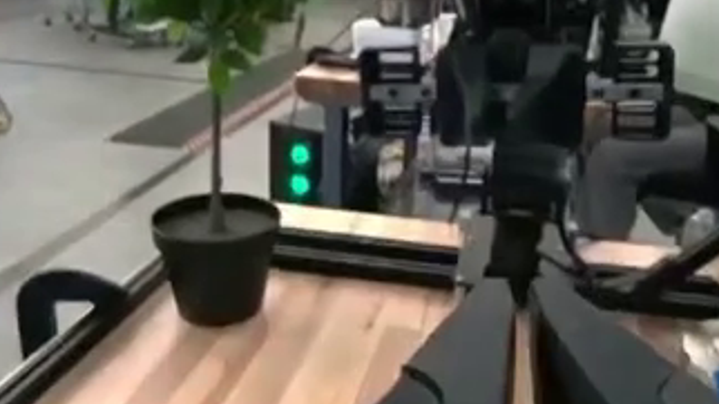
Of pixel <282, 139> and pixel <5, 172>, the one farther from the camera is pixel <5, 172>.
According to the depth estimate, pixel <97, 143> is 416 cm from the camera.
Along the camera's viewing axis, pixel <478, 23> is 43 cm out.
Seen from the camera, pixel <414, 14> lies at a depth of 223 cm.
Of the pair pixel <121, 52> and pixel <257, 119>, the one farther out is pixel <121, 52>.
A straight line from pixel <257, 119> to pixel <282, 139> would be 177 cm long.
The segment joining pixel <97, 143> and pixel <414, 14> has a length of 251 cm.
